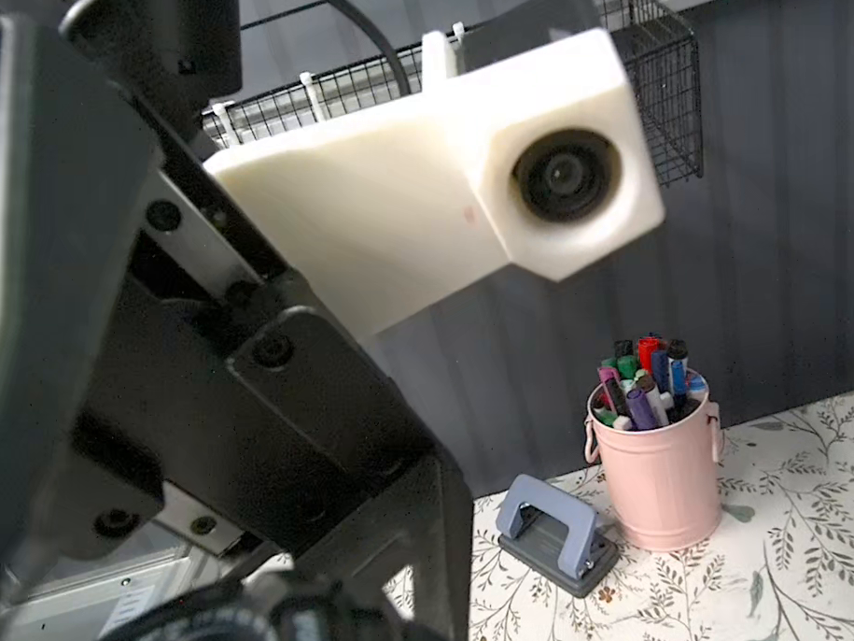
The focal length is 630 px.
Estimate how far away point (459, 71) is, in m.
0.125
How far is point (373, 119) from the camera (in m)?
0.122
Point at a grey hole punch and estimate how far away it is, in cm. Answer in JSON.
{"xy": [551, 533], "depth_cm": 54.8}
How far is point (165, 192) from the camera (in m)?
0.099
